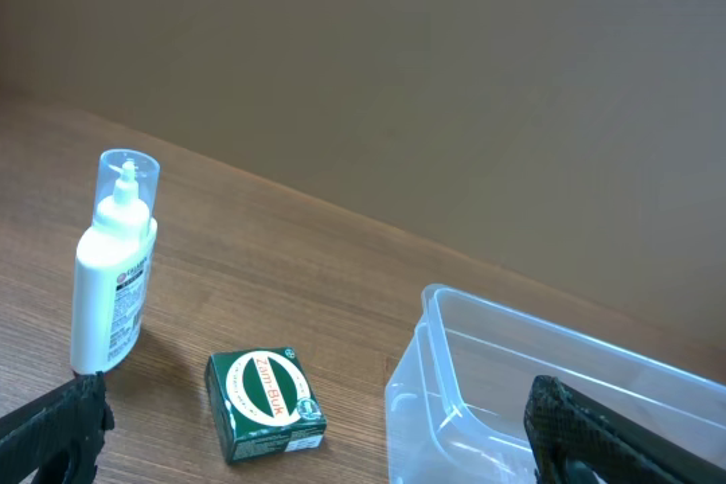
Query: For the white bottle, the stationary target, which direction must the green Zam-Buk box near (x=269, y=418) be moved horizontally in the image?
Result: Left
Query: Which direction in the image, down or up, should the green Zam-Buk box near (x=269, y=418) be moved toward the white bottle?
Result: Up
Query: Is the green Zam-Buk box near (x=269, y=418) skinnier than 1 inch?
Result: No
